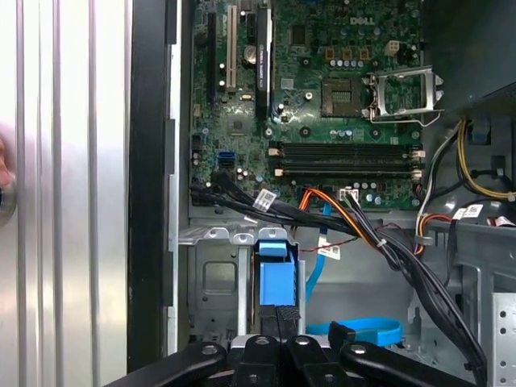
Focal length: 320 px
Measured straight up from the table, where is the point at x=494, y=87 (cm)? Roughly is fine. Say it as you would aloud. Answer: Eleven centimetres.
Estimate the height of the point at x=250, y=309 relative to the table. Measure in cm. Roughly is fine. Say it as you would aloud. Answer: Fifteen centimetres.
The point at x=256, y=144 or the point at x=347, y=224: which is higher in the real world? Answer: The point at x=347, y=224.
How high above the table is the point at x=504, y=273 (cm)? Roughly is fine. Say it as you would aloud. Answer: Thirteen centimetres.
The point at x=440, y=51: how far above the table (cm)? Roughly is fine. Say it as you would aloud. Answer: Three centimetres.
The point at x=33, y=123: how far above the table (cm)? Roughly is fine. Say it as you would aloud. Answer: Zero centimetres.
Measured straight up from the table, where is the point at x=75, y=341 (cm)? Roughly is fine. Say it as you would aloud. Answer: Zero centimetres.
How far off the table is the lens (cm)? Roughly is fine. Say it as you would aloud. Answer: Thirty-five centimetres.
